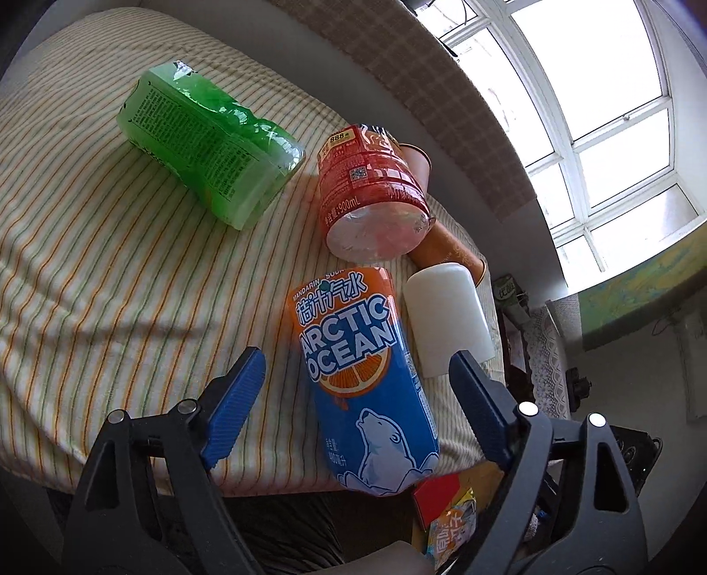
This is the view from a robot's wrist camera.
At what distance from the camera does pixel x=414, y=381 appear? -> Its depth is about 5.3 in.
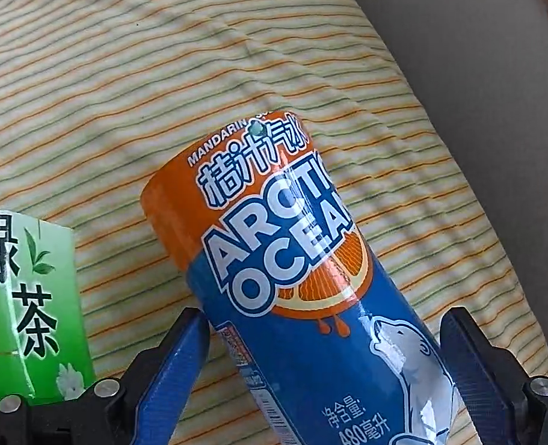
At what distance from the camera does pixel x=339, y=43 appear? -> Its depth is about 7.3 in.
